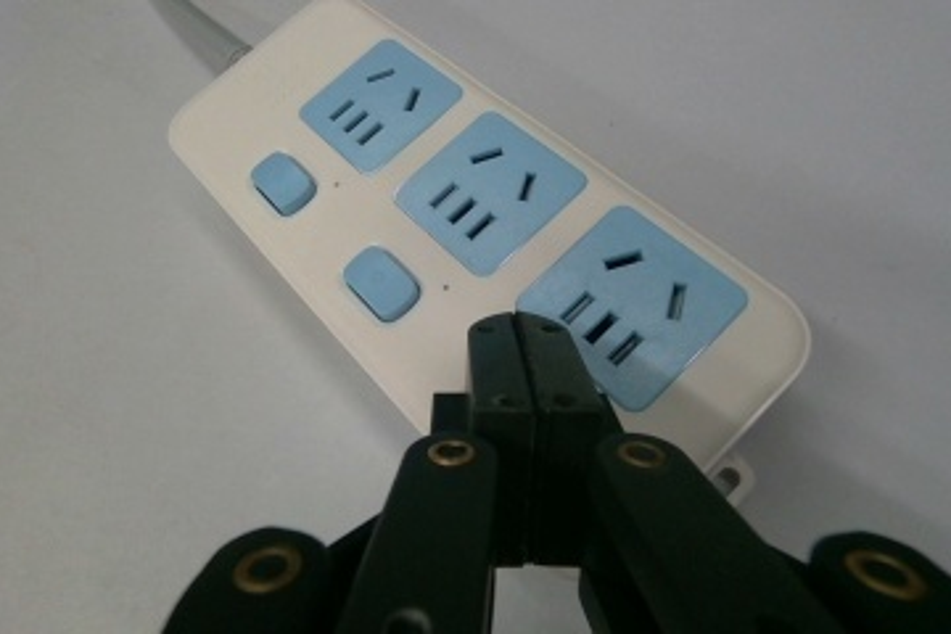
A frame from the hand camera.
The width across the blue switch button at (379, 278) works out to 1.1 cm.
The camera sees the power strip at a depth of 13.3 cm.
